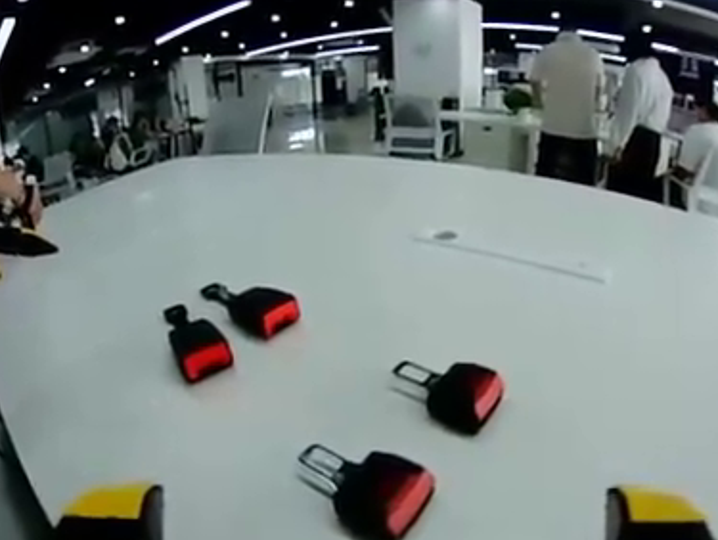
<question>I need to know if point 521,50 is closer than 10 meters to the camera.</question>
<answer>yes</answer>
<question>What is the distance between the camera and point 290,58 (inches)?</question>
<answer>Estimated at 238.2 inches.</answer>
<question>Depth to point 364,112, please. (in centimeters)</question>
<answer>It's about 600.6 centimeters away.</answer>
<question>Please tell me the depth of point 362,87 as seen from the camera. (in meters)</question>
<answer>Approximately 6.021 meters.</answer>
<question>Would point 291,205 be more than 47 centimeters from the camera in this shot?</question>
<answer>yes</answer>
